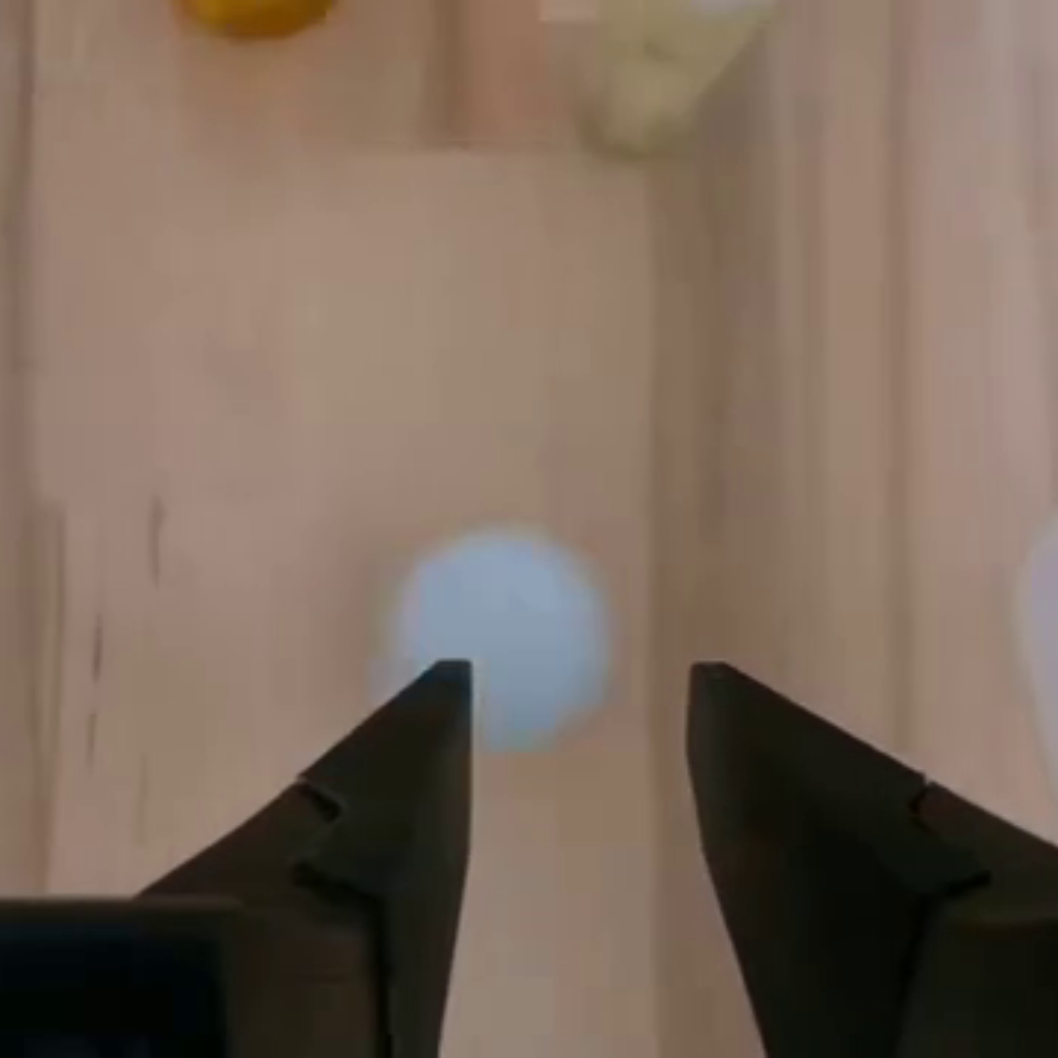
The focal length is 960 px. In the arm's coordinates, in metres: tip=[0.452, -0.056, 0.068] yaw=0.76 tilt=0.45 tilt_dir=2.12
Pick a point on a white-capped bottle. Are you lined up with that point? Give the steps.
White-capped bottle: pixel (501, 636)
Spot straight below the gripper: (525, 665)
Offset right in the image: about -0.004 m
Offset up in the image: about 0.006 m
Image right, in the arm's axes = (cos(yaw), sin(yaw)) = (cos(0.76), sin(0.76)) = (0.725, 0.689)
Image up, in the arm's axes = (-sin(yaw), cos(yaw)) = (-0.689, 0.725)
Move = offset right * image right + offset up * image up = -0.004 * (0.725, 0.689) + 0.006 * (-0.689, 0.725) = (-0.007, 0.002) m
Target = tip + move = (0.452, -0.056) + (-0.007, 0.002) = (0.445, -0.054) m
Distance to move = sqrt((-0.007)^2 + 0.002^2) = 0.007 m
Lined up (within 0.02 m)? 0.007 < 0.02, so yes
